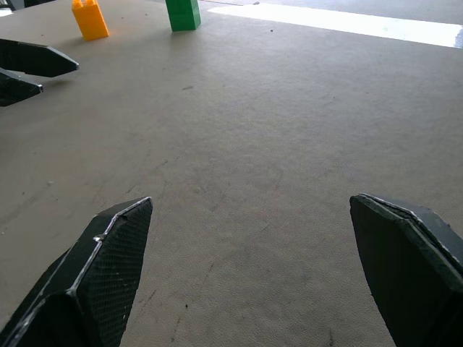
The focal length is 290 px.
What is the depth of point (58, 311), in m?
0.06
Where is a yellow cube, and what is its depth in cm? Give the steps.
Pixel: (90, 18)
Edges: (77, 23), (102, 14)
Size in the image = sqrt((102 - 77)**2 + (23 - 14)**2) = 27 px
Actual size ~ 3.4 cm
Distance from the camera = focal length * actual size / size in the image = 290 * 3.4 / 27 = 36.5 cm
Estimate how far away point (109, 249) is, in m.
0.07
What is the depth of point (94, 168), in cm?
18.4
